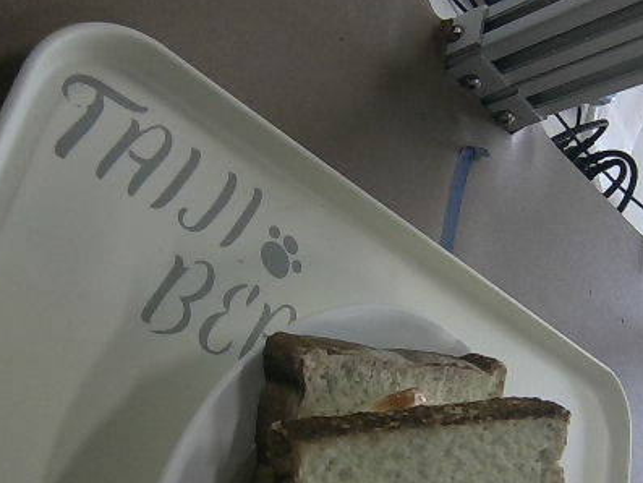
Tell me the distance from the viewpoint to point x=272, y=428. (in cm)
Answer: Roughly 21.5 cm.
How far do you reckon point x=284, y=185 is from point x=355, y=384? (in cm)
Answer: Close to 9.6 cm.
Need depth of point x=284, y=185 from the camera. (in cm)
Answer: Close to 30.2 cm.
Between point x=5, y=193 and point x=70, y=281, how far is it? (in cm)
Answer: Approximately 3.1 cm.
